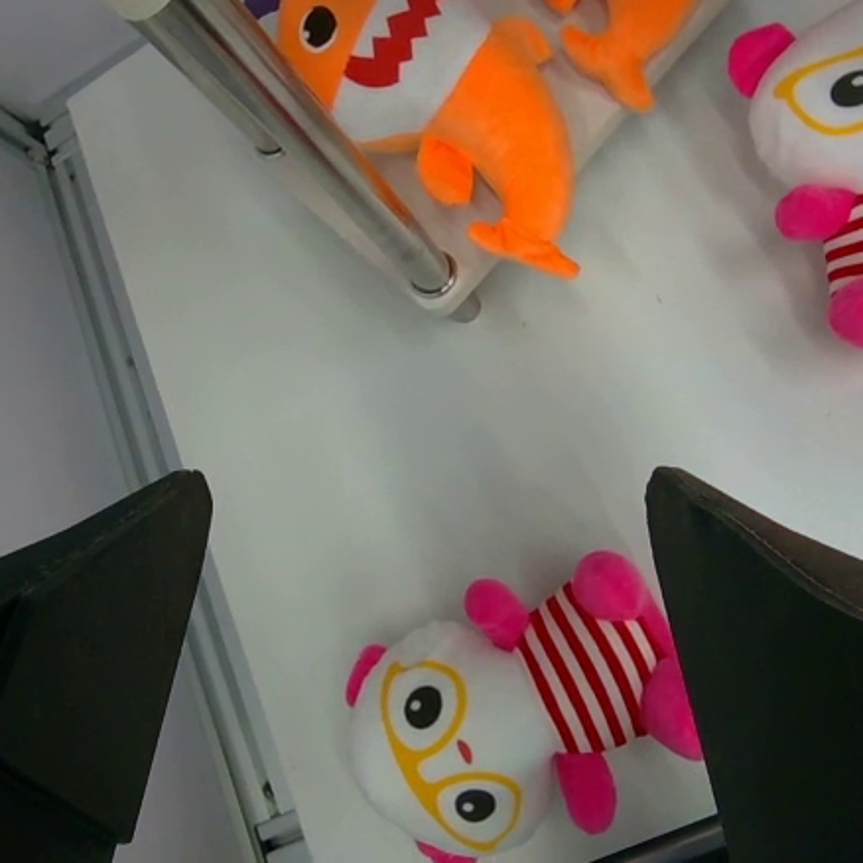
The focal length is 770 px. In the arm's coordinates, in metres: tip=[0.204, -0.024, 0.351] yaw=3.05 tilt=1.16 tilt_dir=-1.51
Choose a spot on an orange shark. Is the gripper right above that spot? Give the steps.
Orange shark: pixel (412, 69)
Spot straight below the gripper: (601, 558)
Gap right in the picture ≈ -0.071 m
Gap up in the picture ≈ 0.244 m
Picture right, in the arm's axes = (cos(yaw), sin(yaw)) = (cos(3.05), sin(3.05)) = (-0.996, 0.091)
Picture up, in the arm's axes = (-sin(yaw), cos(yaw)) = (-0.091, -0.996)
Move = gap right × picture right + gap up × picture up = -0.071 × (-0.996, 0.091) + 0.244 × (-0.091, -0.996) = (0.049, -0.249) m
New position = tip + move = (0.204, -0.024) + (0.049, -0.249) = (0.253, -0.273) m
Length of the move = √(0.049² + (-0.249)²) = 0.254 m
Lined up (within 0.02 m)? 0.254 ≥ 0.02, so no
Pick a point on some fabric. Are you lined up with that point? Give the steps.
Fabric: pixel (588, 664)
Spot straight below the gripper: (601, 558)
Gap right in the picture ≈ -0.010 m
Gap up in the picture ≈ -0.053 m
Picture right, in the arm's axes = (cos(yaw), sin(yaw)) = (cos(3.05), sin(3.05)) = (-0.996, 0.091)
Picture up, in the arm's axes = (-sin(yaw), cos(yaw)) = (-0.091, -0.996)
Move = gap right × picture right + gap up × picture up = -0.010 × (-0.996, 0.091) + (-0.053) × (-0.091, -0.996) = (0.015, 0.052) m
New position = tip + move = (0.204, -0.024) + (0.015, 0.052) = (0.219, 0.028) m
Length of the move = √(0.015² + 0.052²) = 0.054 m
Lined up (within 0.02 m)? 0.054 ≥ 0.02, so no
